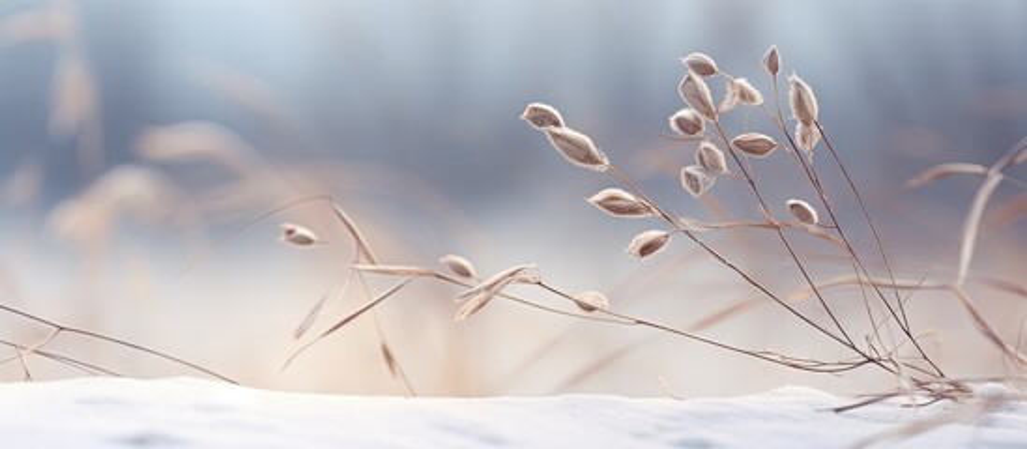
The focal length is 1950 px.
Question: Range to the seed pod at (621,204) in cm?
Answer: ~44cm.

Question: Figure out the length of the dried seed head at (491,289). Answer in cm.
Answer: ~2cm.

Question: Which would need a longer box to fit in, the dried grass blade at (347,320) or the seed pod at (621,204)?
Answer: The dried grass blade.

